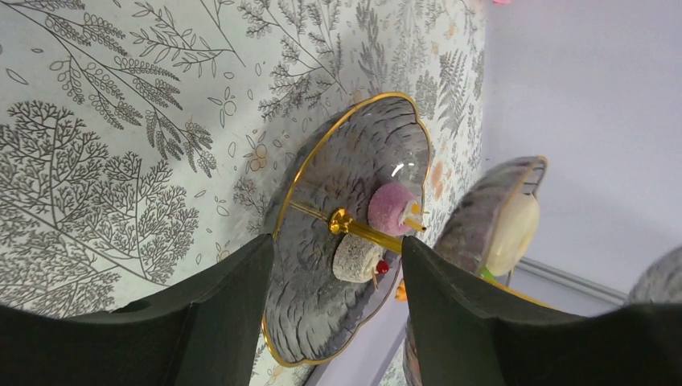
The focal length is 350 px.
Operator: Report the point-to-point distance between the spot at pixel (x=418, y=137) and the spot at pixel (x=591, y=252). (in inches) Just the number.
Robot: 26.3
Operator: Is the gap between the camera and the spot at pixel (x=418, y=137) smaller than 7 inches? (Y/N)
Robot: N
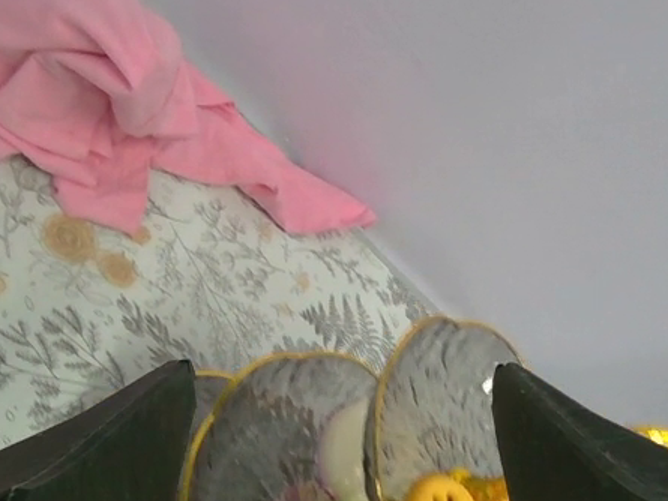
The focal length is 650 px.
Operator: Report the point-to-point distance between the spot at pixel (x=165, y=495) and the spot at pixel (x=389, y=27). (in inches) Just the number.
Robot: 20.4
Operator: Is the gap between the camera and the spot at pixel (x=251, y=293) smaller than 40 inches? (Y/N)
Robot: Y
